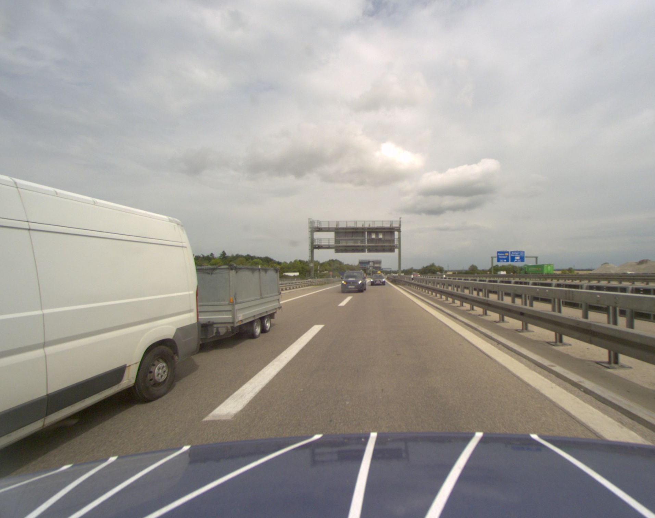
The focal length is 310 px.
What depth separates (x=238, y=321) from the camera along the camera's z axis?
680cm

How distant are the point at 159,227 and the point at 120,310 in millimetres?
1410

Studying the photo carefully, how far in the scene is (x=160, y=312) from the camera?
14.4 ft

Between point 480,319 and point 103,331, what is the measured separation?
9121 millimetres

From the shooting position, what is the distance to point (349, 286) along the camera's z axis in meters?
24.6

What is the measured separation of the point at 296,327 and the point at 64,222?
287 inches

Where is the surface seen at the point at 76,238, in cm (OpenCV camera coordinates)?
(-238, -18, 347)

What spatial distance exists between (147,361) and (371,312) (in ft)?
31.7

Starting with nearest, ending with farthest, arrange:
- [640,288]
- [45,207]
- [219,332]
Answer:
[45,207] < [219,332] < [640,288]

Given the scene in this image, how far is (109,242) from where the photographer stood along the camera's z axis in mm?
3838

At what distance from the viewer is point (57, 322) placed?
3136 mm

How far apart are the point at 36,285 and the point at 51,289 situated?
122 mm

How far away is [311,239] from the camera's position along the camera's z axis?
52644 mm

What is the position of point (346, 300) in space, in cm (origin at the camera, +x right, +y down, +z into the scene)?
(130, 252, 1871)

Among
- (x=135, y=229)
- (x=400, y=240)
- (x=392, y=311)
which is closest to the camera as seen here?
(x=135, y=229)

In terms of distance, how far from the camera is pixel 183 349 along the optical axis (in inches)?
186

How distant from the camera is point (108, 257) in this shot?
148 inches

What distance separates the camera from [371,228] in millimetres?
49945

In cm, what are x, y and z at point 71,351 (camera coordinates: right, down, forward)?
(-229, 85, 320)

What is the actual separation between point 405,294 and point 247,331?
1667cm

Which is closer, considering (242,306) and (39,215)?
(39,215)

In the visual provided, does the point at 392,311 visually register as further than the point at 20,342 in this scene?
Yes
